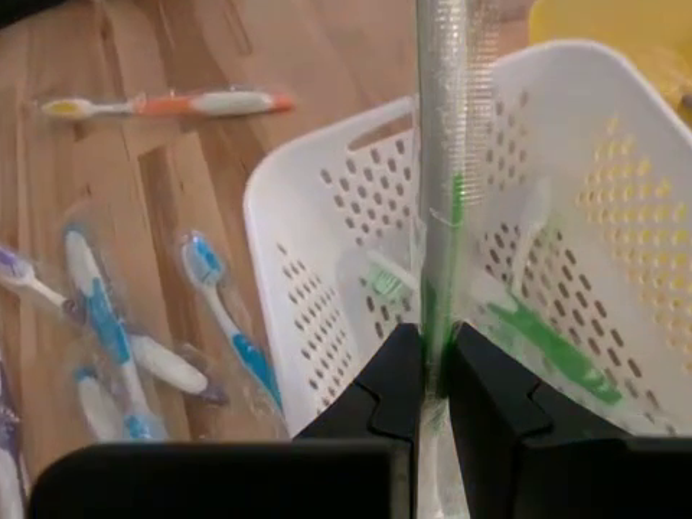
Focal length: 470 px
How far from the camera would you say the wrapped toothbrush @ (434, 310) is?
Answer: 0.097 metres.
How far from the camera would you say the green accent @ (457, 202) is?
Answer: 0.093 metres.
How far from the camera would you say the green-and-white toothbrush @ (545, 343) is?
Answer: 0.198 metres.
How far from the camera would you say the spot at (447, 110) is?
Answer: 0.088 metres.
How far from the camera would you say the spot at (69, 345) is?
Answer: 0.273 metres.
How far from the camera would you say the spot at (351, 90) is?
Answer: 0.303 metres.
